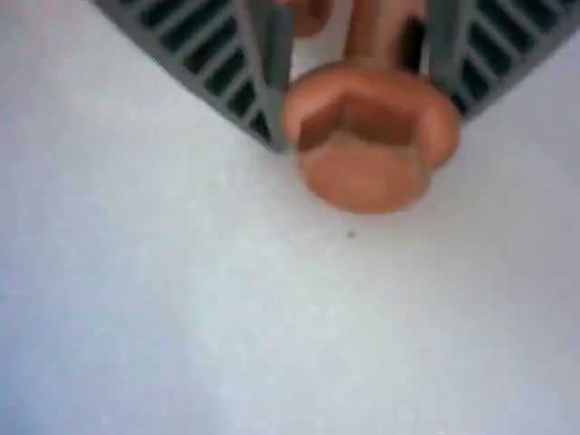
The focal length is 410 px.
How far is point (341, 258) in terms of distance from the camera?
0.135m

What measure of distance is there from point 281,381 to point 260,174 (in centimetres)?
8.6

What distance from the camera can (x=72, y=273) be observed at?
0.441ft

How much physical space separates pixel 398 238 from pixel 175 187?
7.2cm

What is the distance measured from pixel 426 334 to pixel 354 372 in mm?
31

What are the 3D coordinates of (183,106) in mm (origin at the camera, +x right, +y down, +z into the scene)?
(-30, -31, 115)

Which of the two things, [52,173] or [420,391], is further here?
[420,391]

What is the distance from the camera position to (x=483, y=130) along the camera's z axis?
119 mm

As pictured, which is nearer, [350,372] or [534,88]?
[534,88]

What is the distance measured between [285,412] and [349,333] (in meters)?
0.048

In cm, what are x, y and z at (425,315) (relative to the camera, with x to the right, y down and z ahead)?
(4.9, 3.5, 14.8)

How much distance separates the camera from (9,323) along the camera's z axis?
0.144 metres

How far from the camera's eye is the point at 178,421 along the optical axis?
0.552 ft

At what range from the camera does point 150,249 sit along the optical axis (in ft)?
0.435

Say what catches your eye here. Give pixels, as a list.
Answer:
- copper bolt (367, 146)

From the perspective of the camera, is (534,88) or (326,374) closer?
(534,88)

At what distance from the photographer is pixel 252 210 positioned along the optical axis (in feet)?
0.415

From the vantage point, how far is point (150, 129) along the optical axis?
11.6 cm
